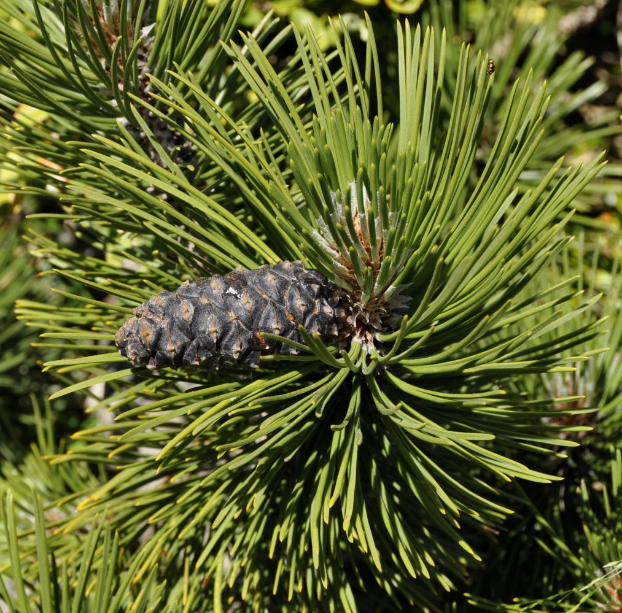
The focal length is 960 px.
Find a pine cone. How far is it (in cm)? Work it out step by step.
Position in the image: (233, 318)
Edges: (116, 342), (339, 295)
Size in pixels = sqrt((339 - 116)^2 + (342 - 295)^2) = 228 px
Real size: about 6.6 cm
Distance from the camera = focal length * real size / size in pixels = 960 * 6.6 / 228 = 27.8 cm
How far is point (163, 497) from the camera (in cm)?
34.4
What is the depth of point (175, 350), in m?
0.274
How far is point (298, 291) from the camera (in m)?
0.284
